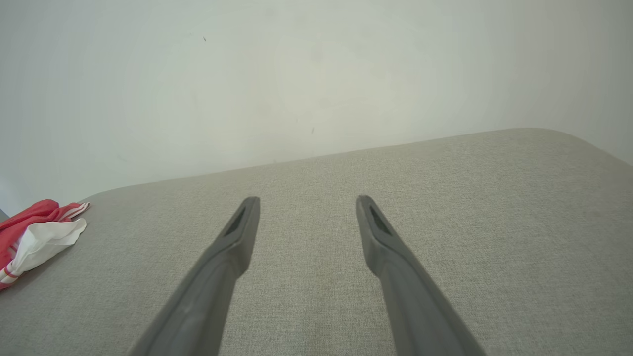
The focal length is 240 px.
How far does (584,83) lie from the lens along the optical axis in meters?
0.457

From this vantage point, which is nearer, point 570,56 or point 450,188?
point 450,188

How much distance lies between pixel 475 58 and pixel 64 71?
92.0 centimetres

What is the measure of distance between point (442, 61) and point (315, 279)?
0.479 m

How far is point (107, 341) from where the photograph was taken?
8.37 inches

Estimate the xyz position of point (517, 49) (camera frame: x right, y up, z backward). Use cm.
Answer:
(38.3, 24.5, -44.6)

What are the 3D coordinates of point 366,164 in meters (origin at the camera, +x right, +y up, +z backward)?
(0.077, 0.020, -0.377)

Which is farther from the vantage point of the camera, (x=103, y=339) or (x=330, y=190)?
(x=330, y=190)

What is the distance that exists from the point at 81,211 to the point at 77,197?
42.9 centimetres

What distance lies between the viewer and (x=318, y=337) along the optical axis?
0.182 m

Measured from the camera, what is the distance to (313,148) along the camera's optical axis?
0.592 m

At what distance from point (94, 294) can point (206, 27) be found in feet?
1.595

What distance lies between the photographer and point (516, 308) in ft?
0.555

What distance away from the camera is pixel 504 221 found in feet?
0.765

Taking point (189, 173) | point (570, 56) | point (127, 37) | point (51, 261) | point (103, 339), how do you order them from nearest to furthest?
point (103, 339) < point (51, 261) < point (570, 56) < point (127, 37) < point (189, 173)

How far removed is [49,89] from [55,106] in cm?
4.2

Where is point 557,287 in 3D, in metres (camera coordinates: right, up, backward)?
(0.182, -0.084, -0.174)

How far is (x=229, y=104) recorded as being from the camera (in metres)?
0.554

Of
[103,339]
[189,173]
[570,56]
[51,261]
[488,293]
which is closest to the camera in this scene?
[488,293]

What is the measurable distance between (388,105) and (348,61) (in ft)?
0.411

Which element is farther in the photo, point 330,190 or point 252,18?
point 252,18

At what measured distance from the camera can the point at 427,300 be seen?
0.203 feet

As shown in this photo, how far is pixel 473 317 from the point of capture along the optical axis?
171 millimetres
